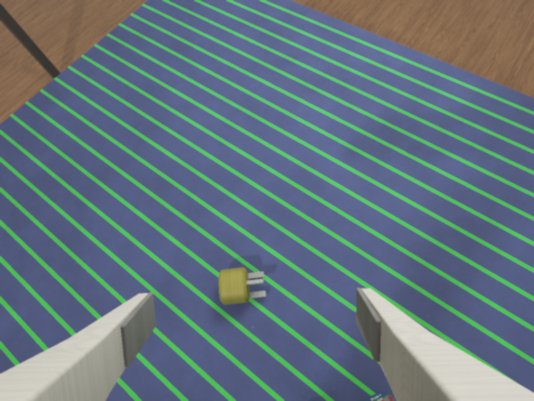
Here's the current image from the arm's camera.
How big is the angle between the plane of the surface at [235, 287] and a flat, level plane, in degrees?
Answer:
5
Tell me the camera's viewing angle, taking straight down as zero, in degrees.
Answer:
25
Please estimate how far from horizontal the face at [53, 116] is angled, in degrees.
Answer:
0
